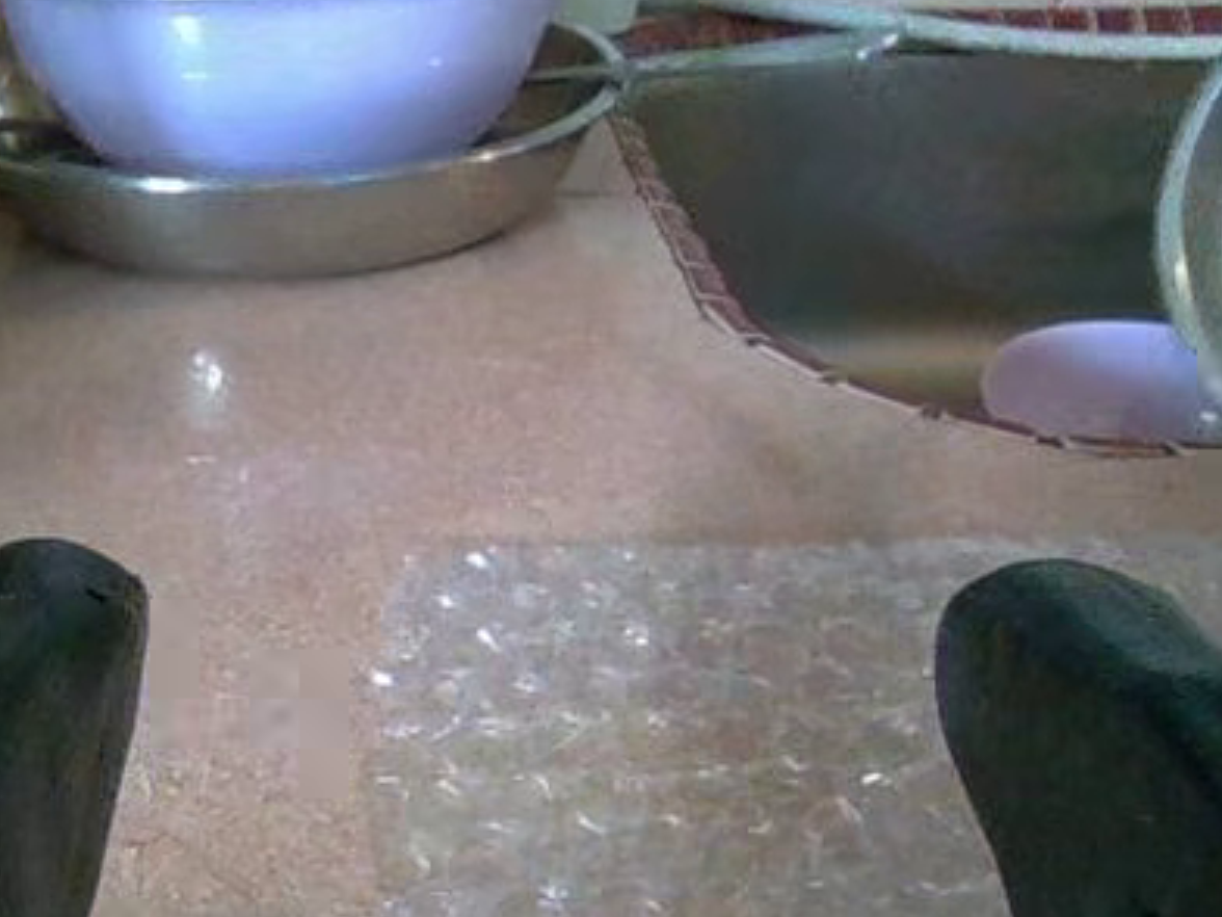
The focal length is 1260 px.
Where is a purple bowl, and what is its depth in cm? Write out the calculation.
Position in the image: (381, 42)
Edge pixels: (10, 29), (540, 29)
Apparent span = 540 - 10 = 530 px
Real span ≈ 12.1 cm
Distance from the camera = focal length · real span / apparent span = 1260 · 12.1 / 530 = 28.8 cm
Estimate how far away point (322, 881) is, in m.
0.155
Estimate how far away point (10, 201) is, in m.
0.298
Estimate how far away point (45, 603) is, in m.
0.089
